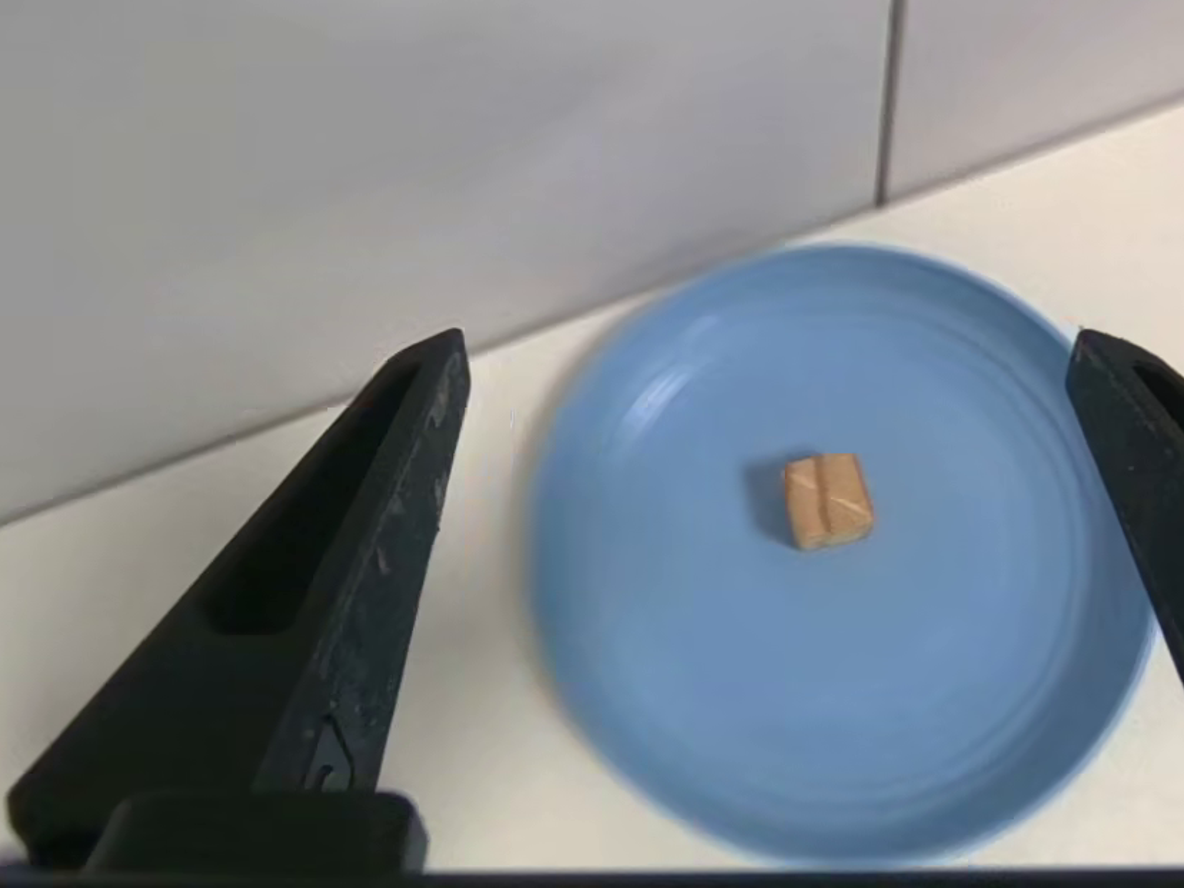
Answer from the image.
<question>What's the minimum gripper opening that fits around the cube?
(A) 18 mm
(B) 29 mm</question>
<answer>(B)</answer>
<question>Give me the depth of the plate.
(A) 562 mm
(B) 308 mm</question>
<answer>(B)</answer>
<question>Let me know the depth of the cube.
(A) 311 mm
(B) 652 mm</question>
<answer>(A)</answer>
